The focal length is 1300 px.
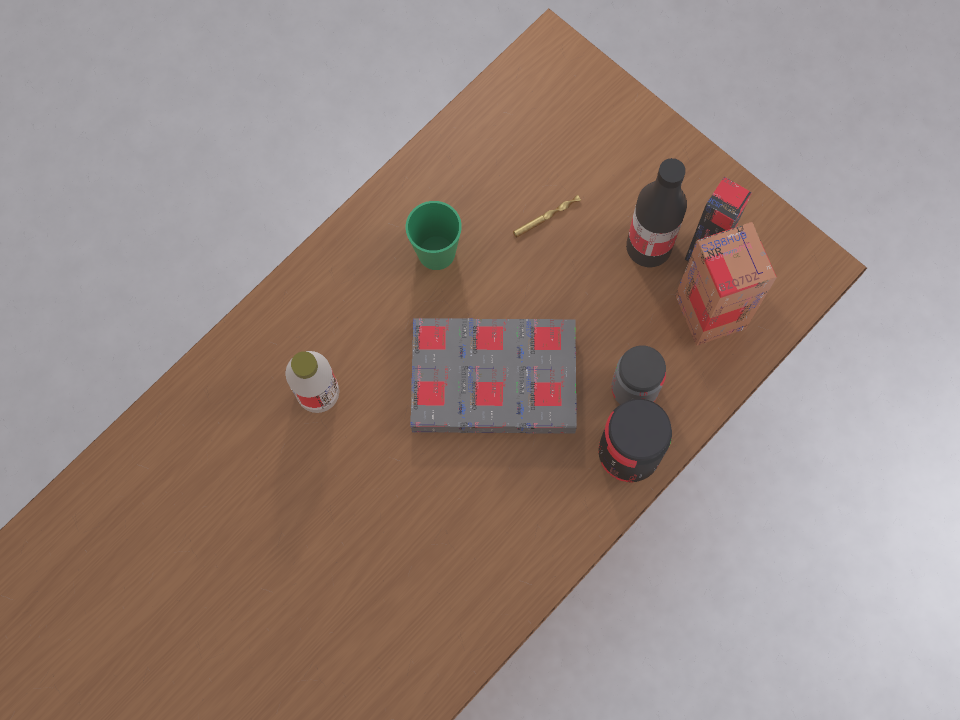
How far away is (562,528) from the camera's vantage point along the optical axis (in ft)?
5.203

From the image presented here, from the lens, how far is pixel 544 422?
1591 mm

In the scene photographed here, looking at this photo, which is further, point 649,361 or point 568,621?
point 568,621

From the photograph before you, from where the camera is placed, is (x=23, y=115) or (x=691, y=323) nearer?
(x=691, y=323)

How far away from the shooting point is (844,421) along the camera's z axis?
7.403 feet

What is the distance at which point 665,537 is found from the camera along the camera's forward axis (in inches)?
86.70

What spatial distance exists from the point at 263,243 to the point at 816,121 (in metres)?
1.051

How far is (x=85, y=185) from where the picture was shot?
240.2 centimetres

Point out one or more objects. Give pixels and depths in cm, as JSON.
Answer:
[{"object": "bottle", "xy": [658, 216], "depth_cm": 153.7}]

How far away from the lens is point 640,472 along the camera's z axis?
60.64 inches

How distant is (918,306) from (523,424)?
104.3 cm

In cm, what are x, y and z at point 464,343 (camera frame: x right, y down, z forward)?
(-1.9, -2.1, 162.1)

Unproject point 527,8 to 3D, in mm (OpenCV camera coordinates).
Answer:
(92, -677, 2497)

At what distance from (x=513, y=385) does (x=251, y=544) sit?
375 mm

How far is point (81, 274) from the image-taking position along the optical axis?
235.1 cm

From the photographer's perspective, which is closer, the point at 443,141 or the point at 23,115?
the point at 443,141

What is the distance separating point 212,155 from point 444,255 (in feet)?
3.117

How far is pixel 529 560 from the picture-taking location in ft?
5.168
